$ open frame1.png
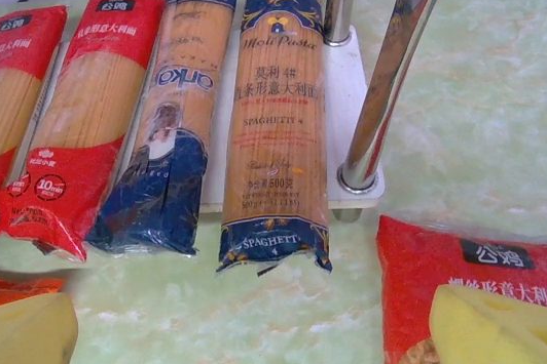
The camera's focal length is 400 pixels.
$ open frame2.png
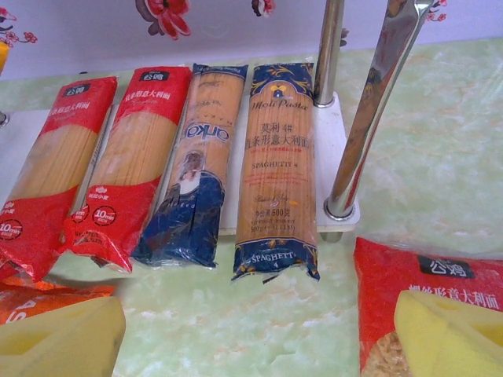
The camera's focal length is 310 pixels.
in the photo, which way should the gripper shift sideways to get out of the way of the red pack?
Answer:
right
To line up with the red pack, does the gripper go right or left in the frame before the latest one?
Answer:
left
